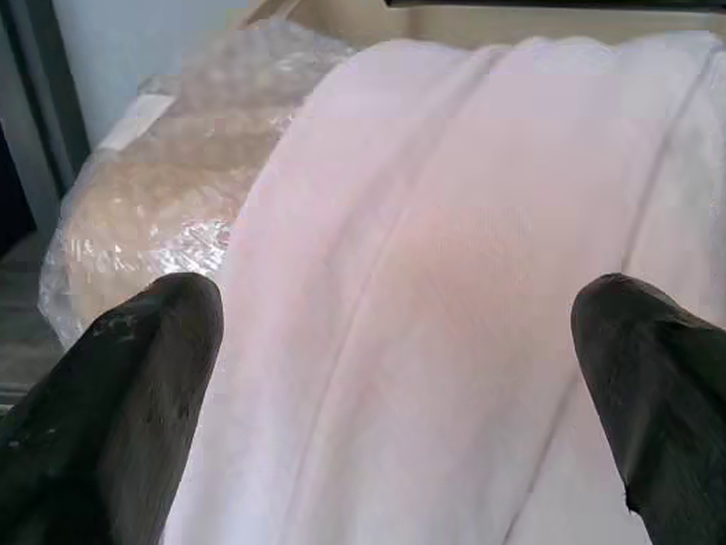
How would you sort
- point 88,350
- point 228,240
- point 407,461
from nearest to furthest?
point 88,350 < point 407,461 < point 228,240

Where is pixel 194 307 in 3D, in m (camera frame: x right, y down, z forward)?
(-0.027, 0.006, 0.089)

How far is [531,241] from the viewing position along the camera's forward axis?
0.534 ft

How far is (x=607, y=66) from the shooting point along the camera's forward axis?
0.190 m

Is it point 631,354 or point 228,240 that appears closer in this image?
point 631,354

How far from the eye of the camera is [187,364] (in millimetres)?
85

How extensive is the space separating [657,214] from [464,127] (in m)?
0.064

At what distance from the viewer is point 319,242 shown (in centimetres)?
17.7

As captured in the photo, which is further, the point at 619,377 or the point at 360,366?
the point at 360,366

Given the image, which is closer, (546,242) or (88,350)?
(88,350)

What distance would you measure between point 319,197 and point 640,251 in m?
0.098

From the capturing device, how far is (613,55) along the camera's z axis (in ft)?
0.632

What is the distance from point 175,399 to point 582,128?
6.02 inches

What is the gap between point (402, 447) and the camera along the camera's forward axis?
14.9 cm

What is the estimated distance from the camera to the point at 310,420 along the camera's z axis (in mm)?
158

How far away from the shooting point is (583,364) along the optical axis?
0.332ft

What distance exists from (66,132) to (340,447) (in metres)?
0.757

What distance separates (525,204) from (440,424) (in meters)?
0.070

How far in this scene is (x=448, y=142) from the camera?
0.180 meters

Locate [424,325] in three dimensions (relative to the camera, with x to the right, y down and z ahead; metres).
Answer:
(0.017, 0.015, 0.160)

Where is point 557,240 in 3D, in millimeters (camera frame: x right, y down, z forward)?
(56, -9, 161)

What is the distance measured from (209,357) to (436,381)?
0.242 feet

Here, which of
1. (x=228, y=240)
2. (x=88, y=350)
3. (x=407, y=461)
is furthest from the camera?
(x=228, y=240)
